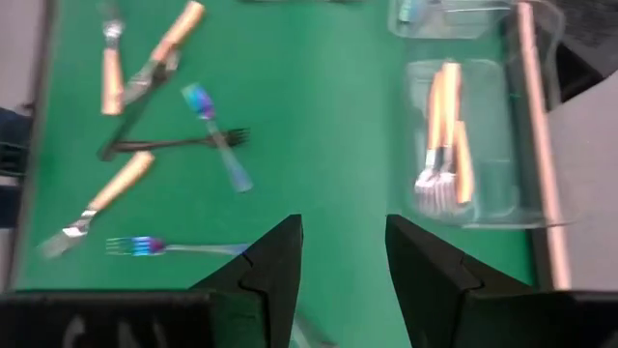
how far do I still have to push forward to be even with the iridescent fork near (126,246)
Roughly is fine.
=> 11 in
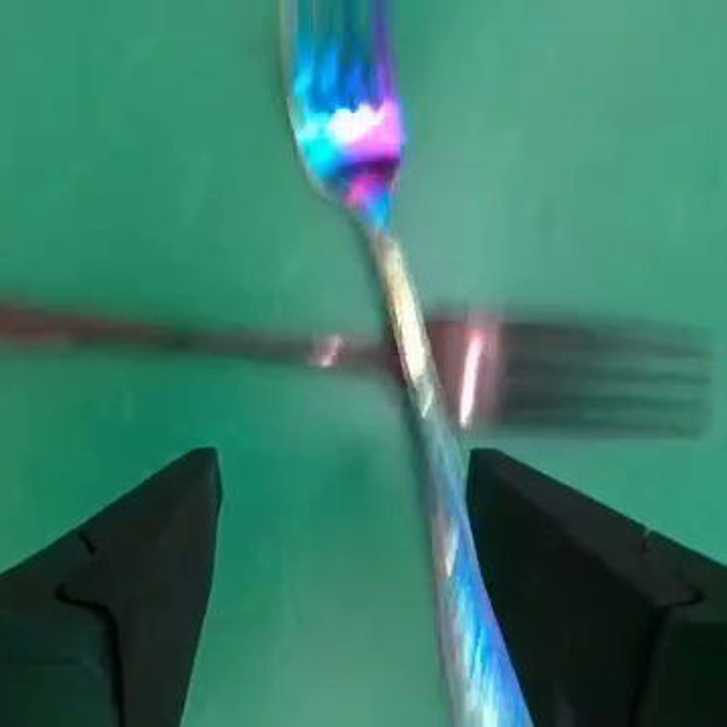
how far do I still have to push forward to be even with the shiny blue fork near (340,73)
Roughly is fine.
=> 3 in
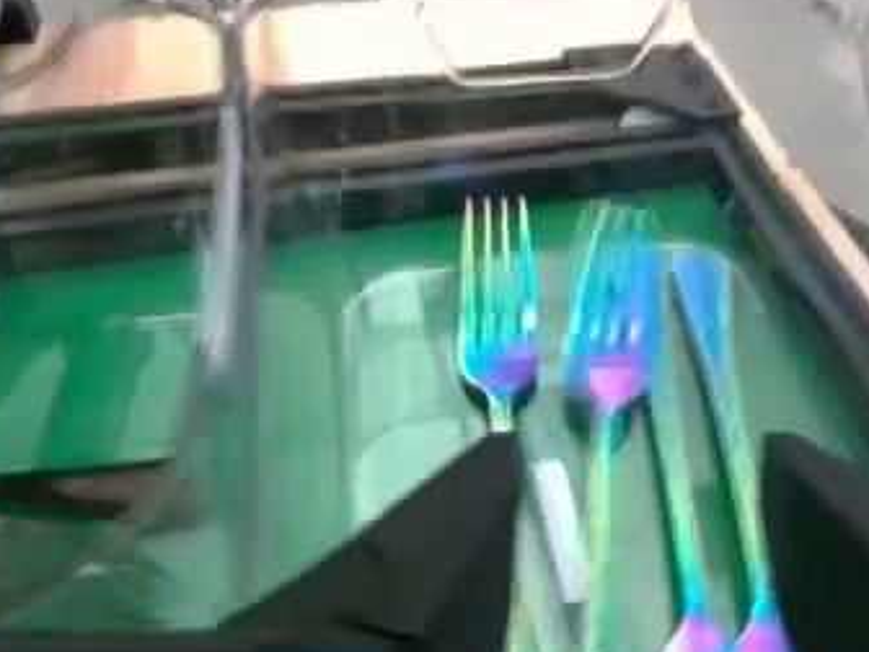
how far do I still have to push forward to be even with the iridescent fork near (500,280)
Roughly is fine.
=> 7 in
